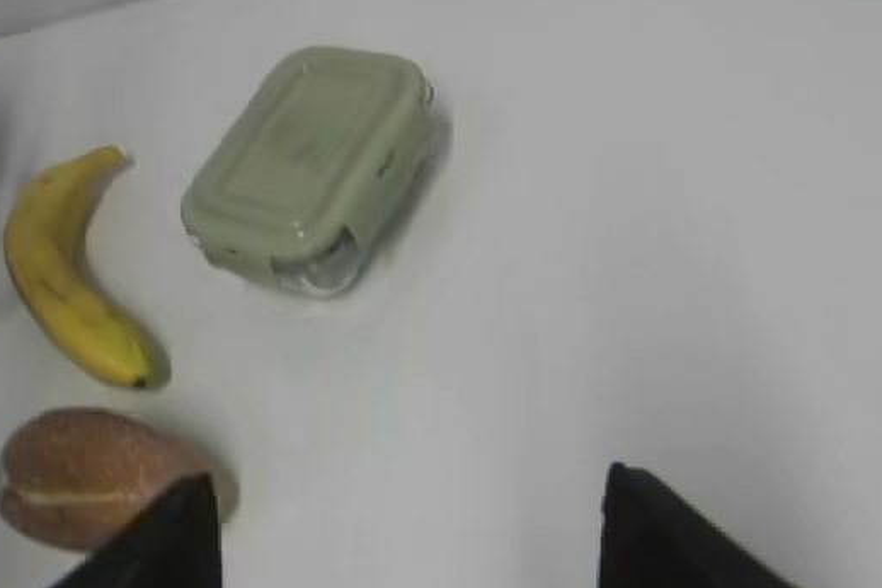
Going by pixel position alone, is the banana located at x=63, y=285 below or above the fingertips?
In the image, the banana located at x=63, y=285 is above the fingertips.

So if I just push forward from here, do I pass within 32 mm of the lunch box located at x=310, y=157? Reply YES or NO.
NO

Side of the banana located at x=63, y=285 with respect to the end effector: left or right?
Left, I think.

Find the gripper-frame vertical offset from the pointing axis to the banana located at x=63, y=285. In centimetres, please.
Move 8.6 cm down.

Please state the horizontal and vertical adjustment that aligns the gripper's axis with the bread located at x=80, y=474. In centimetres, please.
It's 14.0 cm left and 12.7 cm down in the gripper's frame.

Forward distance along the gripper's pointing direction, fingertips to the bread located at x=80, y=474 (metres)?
About 0.218 m along the axis.

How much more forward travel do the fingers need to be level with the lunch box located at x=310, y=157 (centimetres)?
34.1 cm along the approach axis.

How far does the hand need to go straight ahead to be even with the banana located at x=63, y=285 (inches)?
13.8 in ahead.

